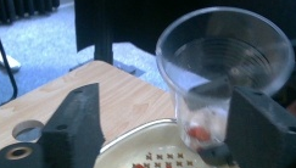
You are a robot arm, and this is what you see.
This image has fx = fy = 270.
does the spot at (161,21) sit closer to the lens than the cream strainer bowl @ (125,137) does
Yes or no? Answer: no
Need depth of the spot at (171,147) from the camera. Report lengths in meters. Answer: That's 0.281 m.
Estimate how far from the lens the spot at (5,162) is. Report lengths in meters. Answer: Depth: 0.060 m.
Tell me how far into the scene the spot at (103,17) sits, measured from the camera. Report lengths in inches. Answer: Around 56.8 in.
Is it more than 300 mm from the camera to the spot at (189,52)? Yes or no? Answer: no
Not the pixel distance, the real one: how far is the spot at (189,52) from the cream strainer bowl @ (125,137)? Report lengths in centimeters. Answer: About 11.9 cm apart.
